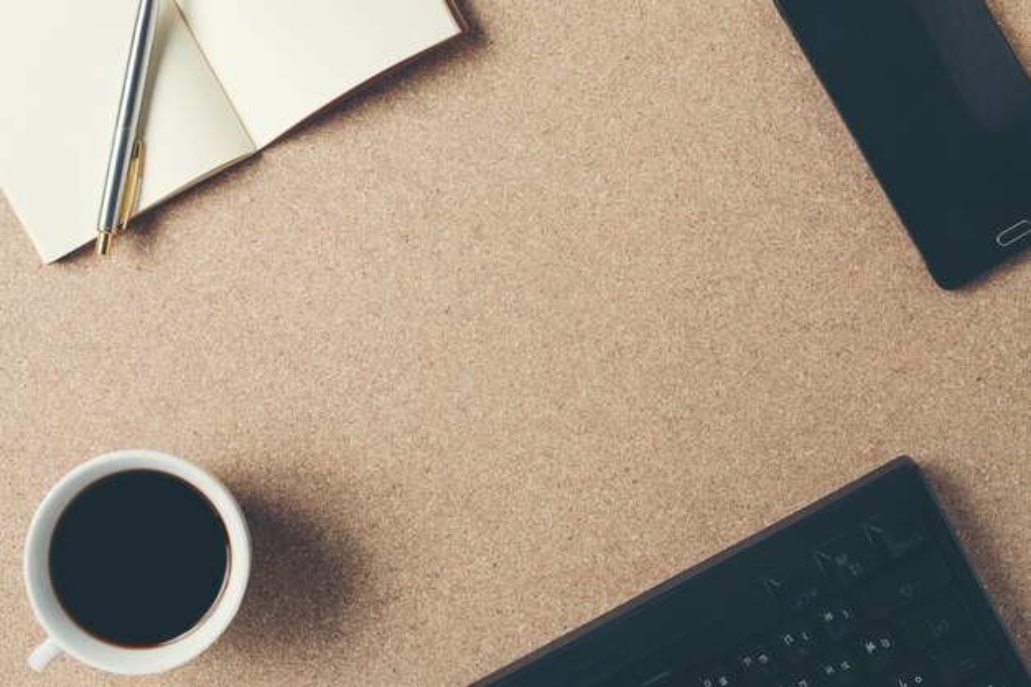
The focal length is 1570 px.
Estimate how far the keyboard key seen at <903, 585> lies from the pen clip seen at <132, 185> in the physical scene. (Unit: cm) Return JSON.
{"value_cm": 35.4}
Where along the depth axis is the black coffee, counting from the camera? (Unit: cm) Return JSON.
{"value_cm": 63.7}
Taking depth into account, what's the distance between point <379, 468> and the black coffee seen at <139, 557>? (Unit: cm) Return JSON.
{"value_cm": 10.4}
Need depth of the pen clip from the camera. (Unit: cm) Return JSON.
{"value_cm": 64.6}
what is distance of the keyboard key seen at <903, 585> to the camera
(Unit: cm) Return JSON.
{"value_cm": 63.0}
Camera-to-white coffee cup range? (Unit: cm) Return JSON.
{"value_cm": 61.5}
